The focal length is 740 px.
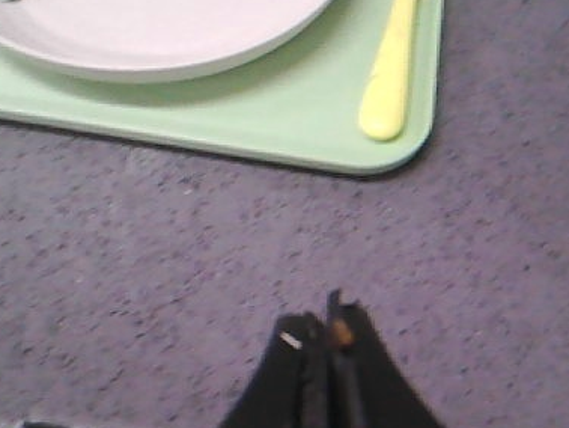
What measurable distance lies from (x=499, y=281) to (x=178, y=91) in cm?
17.5

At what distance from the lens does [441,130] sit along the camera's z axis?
1.179 ft

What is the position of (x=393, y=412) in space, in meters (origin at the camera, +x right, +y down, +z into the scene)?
(0.012, 0.022, 0.084)

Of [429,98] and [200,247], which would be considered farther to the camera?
[429,98]

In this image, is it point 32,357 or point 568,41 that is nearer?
point 32,357

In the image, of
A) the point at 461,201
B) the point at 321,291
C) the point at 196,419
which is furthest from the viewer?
the point at 461,201

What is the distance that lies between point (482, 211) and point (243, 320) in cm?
11.9

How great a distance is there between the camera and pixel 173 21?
388mm

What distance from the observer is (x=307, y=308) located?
307mm

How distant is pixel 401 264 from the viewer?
31.9 centimetres

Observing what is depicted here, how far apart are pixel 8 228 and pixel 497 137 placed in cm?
22.9

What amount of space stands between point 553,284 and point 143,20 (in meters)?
0.24

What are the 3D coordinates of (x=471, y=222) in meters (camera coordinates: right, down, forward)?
(0.084, 0.004, 0.332)

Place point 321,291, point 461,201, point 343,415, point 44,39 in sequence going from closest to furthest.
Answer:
point 343,415 → point 321,291 → point 461,201 → point 44,39

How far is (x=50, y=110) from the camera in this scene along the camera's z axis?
354mm

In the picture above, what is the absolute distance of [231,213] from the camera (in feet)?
1.08

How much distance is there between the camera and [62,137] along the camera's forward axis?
0.35 meters

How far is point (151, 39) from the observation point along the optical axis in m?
0.38

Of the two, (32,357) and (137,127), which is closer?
(32,357)

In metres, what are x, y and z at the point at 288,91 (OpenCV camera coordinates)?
(0.002, -0.061, 0.366)

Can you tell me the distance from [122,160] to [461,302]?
16.4cm

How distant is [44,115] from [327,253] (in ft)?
0.47

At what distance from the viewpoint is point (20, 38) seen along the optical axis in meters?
0.37
